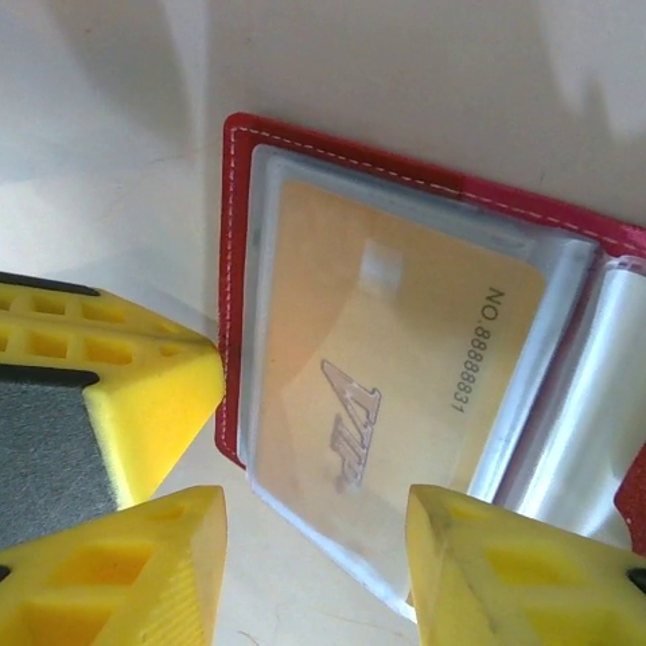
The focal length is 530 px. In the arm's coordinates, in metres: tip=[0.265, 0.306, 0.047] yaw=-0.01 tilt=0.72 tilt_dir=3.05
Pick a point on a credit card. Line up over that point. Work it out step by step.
Credit card: pixel (386, 357)
Going straight down, the gripper lands at: (393, 449)
Error right in the image ≈ -0.003 m
Error up in the image ≈ 0.020 m
Image right, in the arm's axes = (cos(yaw), sin(yaw)) = (cos(-0.01), sin(-0.01)) = (1.000, -0.010)
Image up, in the arm's axes = (-sin(yaw), cos(yaw)) = (0.010, 1.000)
Move = error right × image right + error up × image up = -0.003 × (1.000, -0.010) + 0.020 × (0.010, 1.000) = (-0.003, 0.020) m
Goal = tip + move = (0.265, 0.306) + (-0.003, 0.020) = (0.262, 0.326) m
Distance to move = √((-0.003)² + 0.020²) = 0.02022 m
Already lined up (within 0.02 m)? 0.02022 ≥ 0.02, so no
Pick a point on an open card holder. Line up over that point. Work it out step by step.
Open card holder: pixel (234, 295)
Going straight down, the gripper lands at: (393, 449)
Error right in the image ≈ -0.053 m
Error up in the image ≈ 0.020 m
Image right, in the arm's axes = (cos(yaw), sin(yaw)) = (cos(-0.01), sin(-0.01)) = (1.000, -0.010)
Image up, in the arm's axes = (-sin(yaw), cos(yaw)) = (0.010, 1.000)
Move = error right × image right + error up × image up = -0.053 × (1.000, -0.010) + 0.020 × (0.010, 1.000) = (-0.053, 0.021) m
Goal = tip + move = (0.265, 0.306) + (-0.053, 0.021) = (0.212, 0.327) m
Distance to move = √((-0.053)² + 0.021²) = 0.057 m
Already lined up (within 0.02 m)? 0.057 ≥ 0.02, so no
